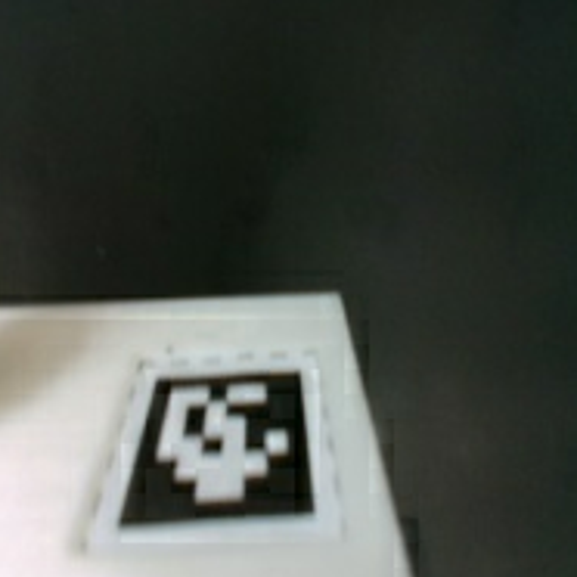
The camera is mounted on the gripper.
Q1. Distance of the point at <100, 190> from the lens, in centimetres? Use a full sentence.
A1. The range from the camera to the point at <100, 190> is 12.0 cm.

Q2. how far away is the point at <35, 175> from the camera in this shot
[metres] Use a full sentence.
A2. From where the picture was taken, the point at <35, 175> is about 0.118 m away.

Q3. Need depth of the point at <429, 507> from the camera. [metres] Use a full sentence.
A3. The camera sees the point at <429, 507> at a depth of 0.142 m.

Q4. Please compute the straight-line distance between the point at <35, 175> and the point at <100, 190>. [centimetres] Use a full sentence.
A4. The actual distance between the point at <35, 175> and the point at <100, 190> is close to 1.6 cm.

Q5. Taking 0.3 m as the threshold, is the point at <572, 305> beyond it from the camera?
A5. no

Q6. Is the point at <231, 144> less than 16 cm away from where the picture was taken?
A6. yes

